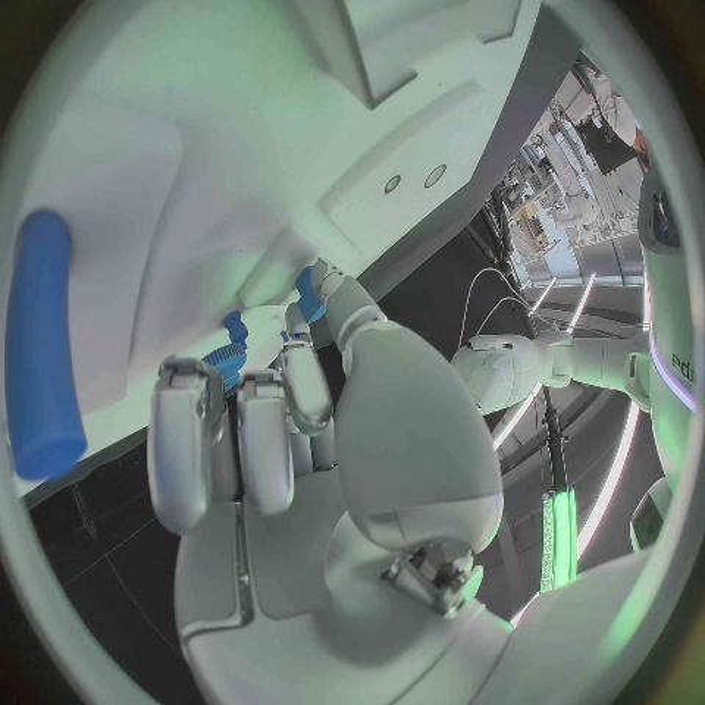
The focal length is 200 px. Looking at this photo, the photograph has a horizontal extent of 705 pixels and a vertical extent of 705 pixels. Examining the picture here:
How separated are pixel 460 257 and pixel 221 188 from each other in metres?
0.807

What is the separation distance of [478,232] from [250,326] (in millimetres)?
786

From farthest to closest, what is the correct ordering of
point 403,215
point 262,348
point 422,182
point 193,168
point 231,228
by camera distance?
point 262,348 → point 403,215 → point 422,182 → point 231,228 → point 193,168

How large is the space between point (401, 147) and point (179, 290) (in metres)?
0.124

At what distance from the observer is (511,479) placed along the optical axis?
2.015 m

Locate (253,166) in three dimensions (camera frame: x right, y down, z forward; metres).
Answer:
(-0.034, -0.053, 0.055)

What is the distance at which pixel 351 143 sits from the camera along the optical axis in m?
0.073

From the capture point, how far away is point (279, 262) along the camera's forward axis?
0.348ft

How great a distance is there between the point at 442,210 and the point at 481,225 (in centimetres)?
54.6

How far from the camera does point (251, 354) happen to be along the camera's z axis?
224mm

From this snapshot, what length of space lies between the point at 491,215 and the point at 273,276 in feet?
2.517

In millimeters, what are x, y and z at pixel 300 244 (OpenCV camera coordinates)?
(-27, -50, 108)

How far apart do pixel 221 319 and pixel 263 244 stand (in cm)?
5.7

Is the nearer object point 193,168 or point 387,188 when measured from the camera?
point 193,168

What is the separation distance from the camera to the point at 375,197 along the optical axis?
11.0cm

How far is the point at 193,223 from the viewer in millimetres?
54

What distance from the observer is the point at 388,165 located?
8.8 centimetres

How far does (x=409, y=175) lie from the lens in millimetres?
106

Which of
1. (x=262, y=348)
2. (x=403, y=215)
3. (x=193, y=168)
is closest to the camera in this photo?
(x=193, y=168)

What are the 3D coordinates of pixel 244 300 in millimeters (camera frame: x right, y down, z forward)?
(-64, -26, 113)

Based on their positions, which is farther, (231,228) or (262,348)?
(262,348)

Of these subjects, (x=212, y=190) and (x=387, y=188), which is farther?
(x=387, y=188)

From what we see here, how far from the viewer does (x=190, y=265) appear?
0.067 m
